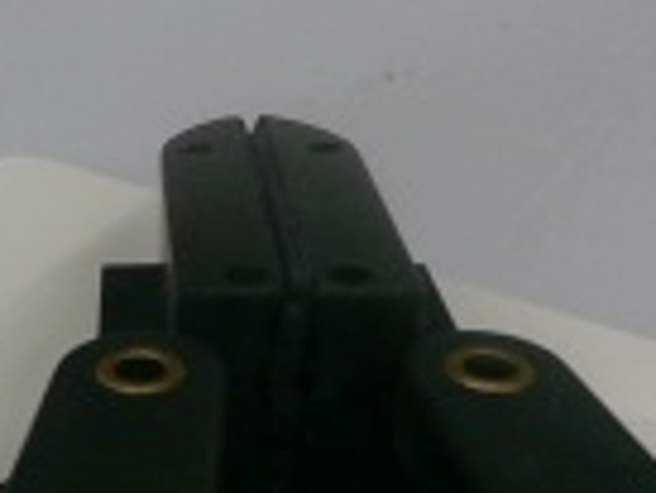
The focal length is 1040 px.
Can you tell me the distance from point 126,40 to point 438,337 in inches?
4.29

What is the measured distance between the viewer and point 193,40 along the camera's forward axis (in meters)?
0.17

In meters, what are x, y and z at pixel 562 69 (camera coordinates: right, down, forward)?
(0.036, -0.028, 0.172)

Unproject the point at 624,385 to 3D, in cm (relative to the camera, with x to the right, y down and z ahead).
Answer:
(3.0, 1.4, 11.3)

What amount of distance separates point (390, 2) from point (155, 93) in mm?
43

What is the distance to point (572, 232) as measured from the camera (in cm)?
15.7

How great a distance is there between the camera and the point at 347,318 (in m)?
0.08

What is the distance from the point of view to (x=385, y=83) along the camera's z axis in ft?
0.56

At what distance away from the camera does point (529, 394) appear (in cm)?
7.7

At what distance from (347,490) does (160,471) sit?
26 millimetres

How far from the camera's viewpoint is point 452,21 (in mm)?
177

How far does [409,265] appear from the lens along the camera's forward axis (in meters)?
0.09

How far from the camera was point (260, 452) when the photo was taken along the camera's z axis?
86mm

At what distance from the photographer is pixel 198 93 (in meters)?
0.17

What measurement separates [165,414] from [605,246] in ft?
0.33

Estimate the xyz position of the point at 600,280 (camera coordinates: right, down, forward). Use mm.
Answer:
(38, 5, 154)
